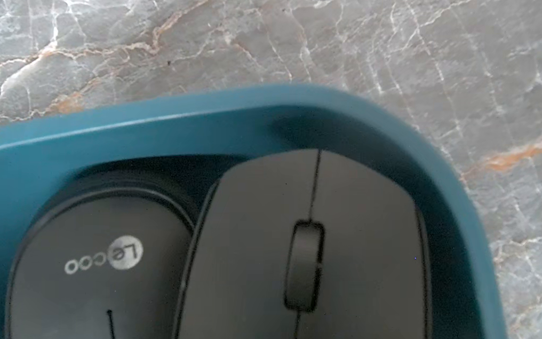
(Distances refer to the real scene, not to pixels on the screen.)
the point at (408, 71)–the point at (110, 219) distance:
12.7 cm.
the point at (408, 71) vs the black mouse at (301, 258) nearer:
The black mouse at (301, 258).
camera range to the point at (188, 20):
16.4 cm.
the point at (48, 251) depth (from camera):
10.7 cm.
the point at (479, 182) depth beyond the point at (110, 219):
3.6 cm.
